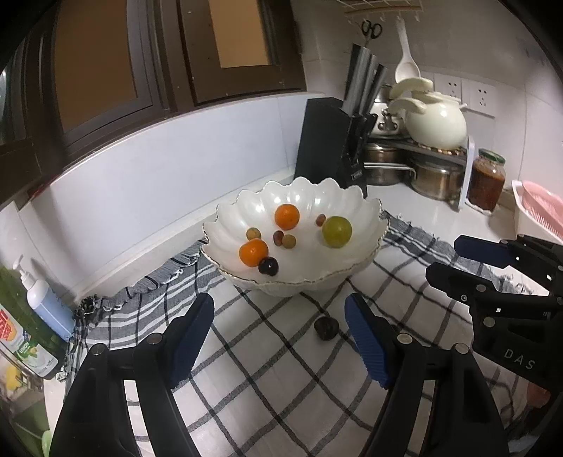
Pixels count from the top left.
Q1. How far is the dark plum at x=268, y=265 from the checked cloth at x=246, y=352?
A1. Around 12.4 cm.

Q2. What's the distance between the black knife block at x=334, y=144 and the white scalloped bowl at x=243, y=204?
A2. approx 21.2 cm

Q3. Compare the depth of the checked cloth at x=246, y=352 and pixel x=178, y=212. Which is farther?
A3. Pixel x=178, y=212 is farther.

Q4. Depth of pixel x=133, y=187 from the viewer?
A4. That's 30.9 cm.

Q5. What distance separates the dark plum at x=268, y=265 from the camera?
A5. Looks like 30.5 cm.

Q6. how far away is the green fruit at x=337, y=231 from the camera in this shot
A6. Close to 31.9 cm.

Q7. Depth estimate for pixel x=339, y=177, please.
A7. It's about 40.8 cm away.

